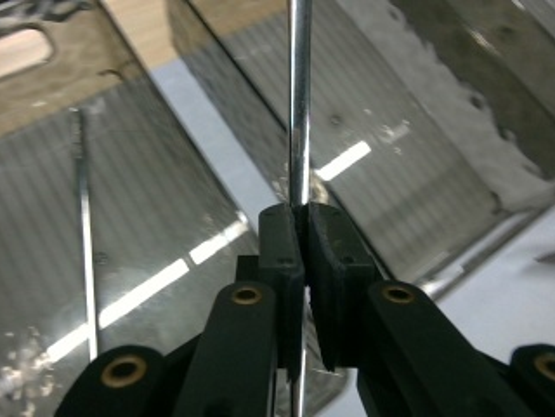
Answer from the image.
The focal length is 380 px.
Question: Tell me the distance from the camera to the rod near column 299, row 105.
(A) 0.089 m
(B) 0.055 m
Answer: (A) 0.089 m

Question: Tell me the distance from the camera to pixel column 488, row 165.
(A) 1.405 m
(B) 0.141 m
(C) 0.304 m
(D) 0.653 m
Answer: (C) 0.304 m

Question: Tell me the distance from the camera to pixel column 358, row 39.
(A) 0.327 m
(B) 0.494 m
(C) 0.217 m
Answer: (A) 0.327 m

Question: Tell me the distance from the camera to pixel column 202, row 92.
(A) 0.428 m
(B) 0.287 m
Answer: (B) 0.287 m

